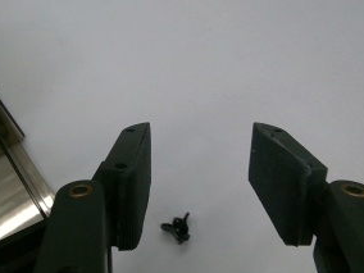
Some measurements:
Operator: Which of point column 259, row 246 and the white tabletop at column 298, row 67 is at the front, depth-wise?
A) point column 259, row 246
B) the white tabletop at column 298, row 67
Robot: A
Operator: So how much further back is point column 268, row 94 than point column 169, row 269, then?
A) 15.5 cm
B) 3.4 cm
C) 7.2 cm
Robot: C
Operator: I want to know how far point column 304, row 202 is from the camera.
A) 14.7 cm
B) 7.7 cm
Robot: B
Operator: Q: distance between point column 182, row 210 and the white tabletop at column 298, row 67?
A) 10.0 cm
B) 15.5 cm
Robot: B
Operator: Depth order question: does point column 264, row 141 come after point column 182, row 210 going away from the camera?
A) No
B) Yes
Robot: A
